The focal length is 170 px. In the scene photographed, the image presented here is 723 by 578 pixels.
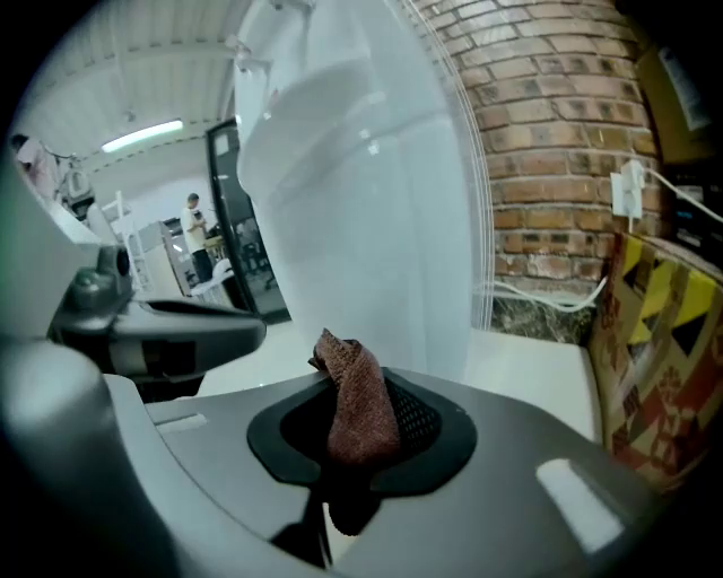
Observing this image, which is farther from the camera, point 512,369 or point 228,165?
point 228,165

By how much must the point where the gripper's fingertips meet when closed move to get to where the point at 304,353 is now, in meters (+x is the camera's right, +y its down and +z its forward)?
(-0.207, 0.192, 0.455)

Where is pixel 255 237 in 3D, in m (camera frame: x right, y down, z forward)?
(-0.498, -0.217, 0.688)

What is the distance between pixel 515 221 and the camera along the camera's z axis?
12.50 inches

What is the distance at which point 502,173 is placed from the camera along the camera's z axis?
0.293 m

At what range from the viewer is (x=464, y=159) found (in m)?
0.330

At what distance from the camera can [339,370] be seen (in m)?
0.081

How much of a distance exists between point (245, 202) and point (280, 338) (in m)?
0.629

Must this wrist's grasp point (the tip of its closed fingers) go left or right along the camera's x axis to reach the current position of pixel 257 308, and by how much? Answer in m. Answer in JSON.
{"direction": "left", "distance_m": 0.541}

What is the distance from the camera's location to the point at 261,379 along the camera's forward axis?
0.473 m

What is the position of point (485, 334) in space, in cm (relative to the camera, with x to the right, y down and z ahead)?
(36.2, 15.0, 43.9)

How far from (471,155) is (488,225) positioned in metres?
0.182

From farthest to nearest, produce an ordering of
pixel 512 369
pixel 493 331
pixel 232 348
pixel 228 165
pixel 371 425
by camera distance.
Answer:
pixel 228 165
pixel 493 331
pixel 512 369
pixel 232 348
pixel 371 425

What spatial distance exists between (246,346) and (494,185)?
53.3cm

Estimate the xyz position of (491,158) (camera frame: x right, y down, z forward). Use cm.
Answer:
(30.2, -30.1, 29.2)

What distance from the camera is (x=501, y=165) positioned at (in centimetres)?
28.6

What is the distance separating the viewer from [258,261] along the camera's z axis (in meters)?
0.720

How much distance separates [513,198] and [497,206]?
44 mm

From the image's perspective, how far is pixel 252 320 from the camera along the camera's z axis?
11.3cm

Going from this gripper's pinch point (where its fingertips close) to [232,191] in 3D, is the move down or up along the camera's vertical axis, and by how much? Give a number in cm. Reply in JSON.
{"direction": "up", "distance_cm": 48.0}

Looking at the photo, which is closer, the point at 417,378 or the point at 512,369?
the point at 417,378

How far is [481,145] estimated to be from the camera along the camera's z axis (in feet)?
0.955

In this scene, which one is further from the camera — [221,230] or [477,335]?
[221,230]

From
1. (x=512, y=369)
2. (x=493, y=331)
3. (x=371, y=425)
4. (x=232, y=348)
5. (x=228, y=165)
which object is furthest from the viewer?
(x=228, y=165)

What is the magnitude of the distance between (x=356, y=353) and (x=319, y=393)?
0.091 ft

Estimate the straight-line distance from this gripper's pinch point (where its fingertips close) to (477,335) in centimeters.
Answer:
49.8

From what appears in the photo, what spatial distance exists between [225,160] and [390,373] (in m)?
1.018
